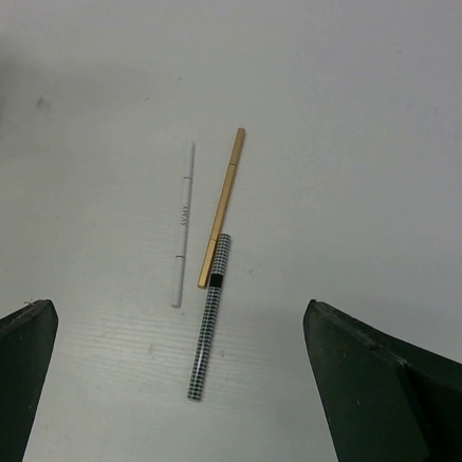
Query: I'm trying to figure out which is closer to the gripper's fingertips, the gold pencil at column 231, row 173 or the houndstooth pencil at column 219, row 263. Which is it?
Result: houndstooth pencil
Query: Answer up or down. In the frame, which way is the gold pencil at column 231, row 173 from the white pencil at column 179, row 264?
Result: up
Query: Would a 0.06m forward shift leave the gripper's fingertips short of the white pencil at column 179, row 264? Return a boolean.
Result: True
